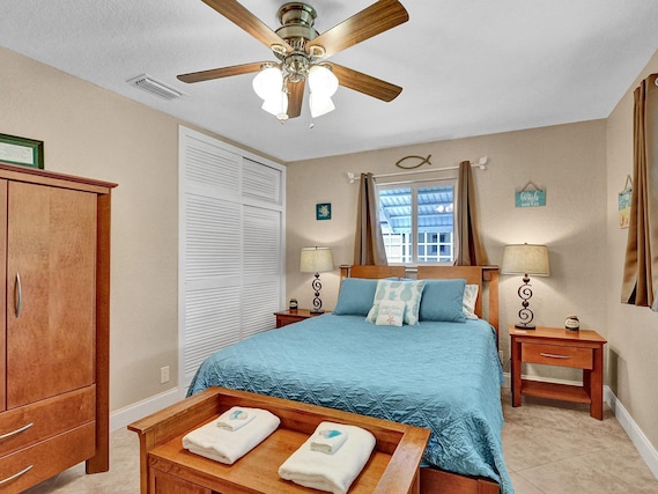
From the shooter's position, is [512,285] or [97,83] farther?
[512,285]

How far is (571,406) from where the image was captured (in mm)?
2986

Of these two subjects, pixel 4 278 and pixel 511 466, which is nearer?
pixel 4 278

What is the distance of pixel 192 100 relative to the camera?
2781 mm

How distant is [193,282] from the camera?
329 centimetres

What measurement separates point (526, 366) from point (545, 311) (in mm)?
537

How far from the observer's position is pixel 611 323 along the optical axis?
3.06 meters

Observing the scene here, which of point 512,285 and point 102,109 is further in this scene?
point 512,285

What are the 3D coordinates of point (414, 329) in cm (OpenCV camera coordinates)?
(64, 61, 273)

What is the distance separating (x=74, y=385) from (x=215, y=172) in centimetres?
217

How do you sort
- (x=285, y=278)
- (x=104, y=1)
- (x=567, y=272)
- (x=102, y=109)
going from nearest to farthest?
1. (x=104, y=1)
2. (x=102, y=109)
3. (x=567, y=272)
4. (x=285, y=278)

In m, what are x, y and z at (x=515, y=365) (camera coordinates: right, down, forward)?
(1.51, 0.96, 2.99)

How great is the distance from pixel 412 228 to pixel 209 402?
2.81m

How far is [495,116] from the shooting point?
3.13 m

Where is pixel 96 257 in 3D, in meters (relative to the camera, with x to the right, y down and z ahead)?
(-1.37, 0.06, 2.13)

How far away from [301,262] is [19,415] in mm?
2720

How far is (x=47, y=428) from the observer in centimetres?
184

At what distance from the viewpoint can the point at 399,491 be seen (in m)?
1.05

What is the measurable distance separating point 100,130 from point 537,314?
388cm

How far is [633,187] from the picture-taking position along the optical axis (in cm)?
218

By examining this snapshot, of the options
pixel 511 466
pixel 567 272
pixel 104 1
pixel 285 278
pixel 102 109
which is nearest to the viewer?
pixel 104 1

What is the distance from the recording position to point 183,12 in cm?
177

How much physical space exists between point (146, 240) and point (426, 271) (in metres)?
2.56
